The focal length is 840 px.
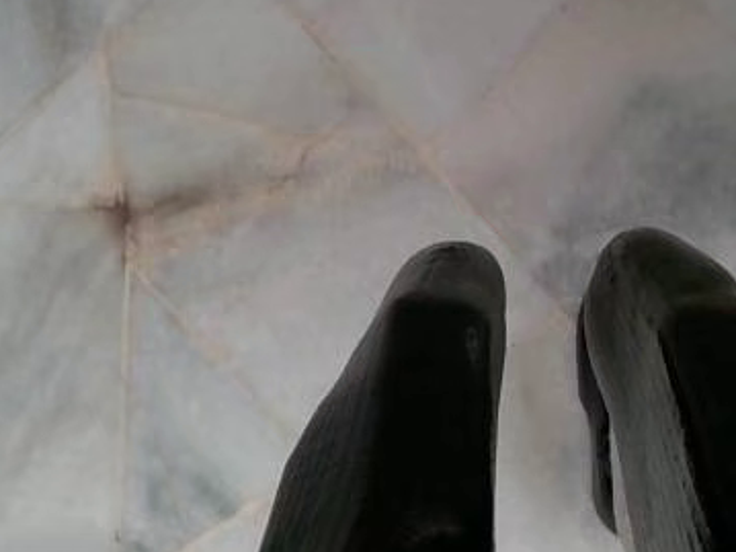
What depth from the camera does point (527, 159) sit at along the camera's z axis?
26.87 inches

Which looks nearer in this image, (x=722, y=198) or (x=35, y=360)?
(x=722, y=198)

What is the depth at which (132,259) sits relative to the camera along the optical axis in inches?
29.79

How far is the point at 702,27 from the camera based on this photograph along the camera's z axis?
25.67 inches

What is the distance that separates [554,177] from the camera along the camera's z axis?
0.677m

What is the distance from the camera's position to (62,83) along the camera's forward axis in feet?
2.552

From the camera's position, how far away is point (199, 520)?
2.437 feet

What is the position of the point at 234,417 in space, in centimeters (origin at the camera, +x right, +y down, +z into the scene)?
(-10.8, 11.7, 73.6)

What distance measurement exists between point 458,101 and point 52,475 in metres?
0.469

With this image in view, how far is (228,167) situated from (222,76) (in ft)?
0.260

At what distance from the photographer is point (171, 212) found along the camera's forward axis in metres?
0.749

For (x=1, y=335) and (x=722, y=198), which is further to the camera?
(x=1, y=335)

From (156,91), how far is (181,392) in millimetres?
260

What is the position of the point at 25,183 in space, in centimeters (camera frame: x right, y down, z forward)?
(-29.6, -8.2, 78.2)

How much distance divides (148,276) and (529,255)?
1.069ft

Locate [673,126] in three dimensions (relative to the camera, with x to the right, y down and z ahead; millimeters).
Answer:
(250, -122, 657)

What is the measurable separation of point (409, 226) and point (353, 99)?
4.67 inches

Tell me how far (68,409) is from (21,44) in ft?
1.075

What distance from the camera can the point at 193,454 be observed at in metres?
0.744

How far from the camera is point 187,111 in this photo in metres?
0.747
